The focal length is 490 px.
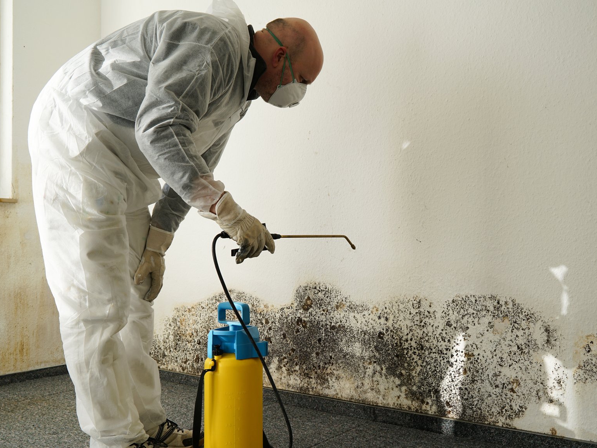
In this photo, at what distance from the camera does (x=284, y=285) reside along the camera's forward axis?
206 centimetres

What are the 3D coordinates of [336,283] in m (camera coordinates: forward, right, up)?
(1.92, 0.15, -0.24)

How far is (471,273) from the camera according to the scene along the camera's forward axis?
64.2 inches

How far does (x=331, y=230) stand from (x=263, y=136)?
54 centimetres

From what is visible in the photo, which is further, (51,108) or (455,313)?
(455,313)

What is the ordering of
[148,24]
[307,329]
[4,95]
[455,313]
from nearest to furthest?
[148,24] → [455,313] → [307,329] → [4,95]

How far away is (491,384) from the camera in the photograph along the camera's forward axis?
5.18ft

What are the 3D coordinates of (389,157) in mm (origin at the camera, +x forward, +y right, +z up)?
(1817, 341, 247)

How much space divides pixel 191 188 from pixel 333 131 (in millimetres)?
929

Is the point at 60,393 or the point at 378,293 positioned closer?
the point at 378,293

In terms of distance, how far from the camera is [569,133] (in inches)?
58.4

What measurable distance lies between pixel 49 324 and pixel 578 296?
235cm

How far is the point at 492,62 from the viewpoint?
5.30 ft

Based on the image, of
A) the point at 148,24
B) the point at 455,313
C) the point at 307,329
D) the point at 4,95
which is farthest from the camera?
the point at 4,95

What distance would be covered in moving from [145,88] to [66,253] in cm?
46

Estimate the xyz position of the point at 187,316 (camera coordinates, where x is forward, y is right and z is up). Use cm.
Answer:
(236, -53, -45)

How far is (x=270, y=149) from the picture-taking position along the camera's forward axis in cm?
213

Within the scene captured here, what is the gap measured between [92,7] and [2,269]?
1485mm

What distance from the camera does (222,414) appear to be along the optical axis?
1242mm

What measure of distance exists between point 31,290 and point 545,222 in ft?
7.55

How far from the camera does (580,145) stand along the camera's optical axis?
1468 mm

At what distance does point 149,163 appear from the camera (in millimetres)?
1382

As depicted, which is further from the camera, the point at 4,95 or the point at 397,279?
the point at 4,95
